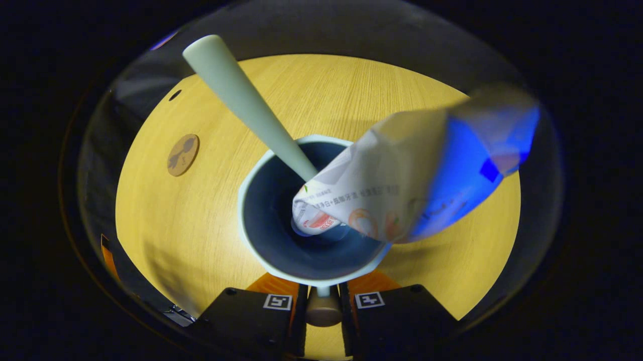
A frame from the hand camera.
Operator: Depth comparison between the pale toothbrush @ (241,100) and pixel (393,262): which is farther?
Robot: pixel (393,262)
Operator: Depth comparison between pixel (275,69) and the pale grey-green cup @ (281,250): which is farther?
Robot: pixel (275,69)
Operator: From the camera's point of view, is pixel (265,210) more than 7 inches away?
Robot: No.
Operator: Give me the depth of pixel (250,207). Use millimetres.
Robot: 80
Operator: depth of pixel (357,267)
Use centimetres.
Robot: 6.7
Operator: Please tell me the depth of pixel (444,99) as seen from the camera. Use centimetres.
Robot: 21.1
